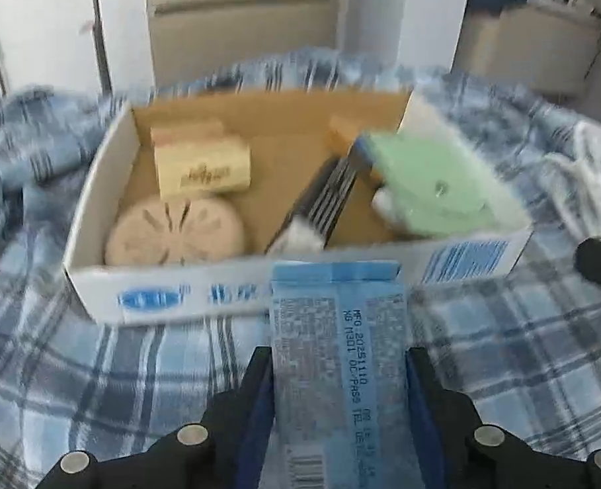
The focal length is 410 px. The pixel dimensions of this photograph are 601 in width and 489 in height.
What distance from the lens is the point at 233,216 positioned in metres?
0.23

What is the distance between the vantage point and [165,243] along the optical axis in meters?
0.21

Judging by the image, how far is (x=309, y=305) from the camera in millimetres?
110

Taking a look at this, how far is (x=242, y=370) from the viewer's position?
17.7cm

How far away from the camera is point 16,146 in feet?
0.92

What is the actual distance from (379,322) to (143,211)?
0.17 metres

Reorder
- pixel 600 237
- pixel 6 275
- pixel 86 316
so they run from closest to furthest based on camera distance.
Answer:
pixel 600 237, pixel 86 316, pixel 6 275

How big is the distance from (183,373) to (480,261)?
6.47 inches

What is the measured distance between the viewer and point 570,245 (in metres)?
0.25

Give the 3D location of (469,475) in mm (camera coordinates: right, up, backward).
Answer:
(32, -45, -65)

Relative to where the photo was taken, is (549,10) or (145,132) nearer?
(145,132)

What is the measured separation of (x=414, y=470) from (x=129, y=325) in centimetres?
15.3

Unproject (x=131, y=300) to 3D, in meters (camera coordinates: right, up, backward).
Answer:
(-0.079, -0.025, -0.177)

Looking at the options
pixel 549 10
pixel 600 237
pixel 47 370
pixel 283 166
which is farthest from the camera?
pixel 549 10

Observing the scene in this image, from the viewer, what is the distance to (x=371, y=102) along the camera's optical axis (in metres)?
0.33

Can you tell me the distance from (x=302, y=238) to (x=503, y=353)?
0.12 metres

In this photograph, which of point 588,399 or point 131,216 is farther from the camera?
point 131,216

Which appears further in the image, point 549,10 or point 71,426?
point 549,10

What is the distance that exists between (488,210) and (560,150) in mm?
151

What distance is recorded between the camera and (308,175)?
29.1 centimetres

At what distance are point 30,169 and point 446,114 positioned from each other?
369mm

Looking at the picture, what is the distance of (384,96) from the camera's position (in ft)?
1.08

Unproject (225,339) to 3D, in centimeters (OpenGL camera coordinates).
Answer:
(-3.6, -4.4, -18.6)
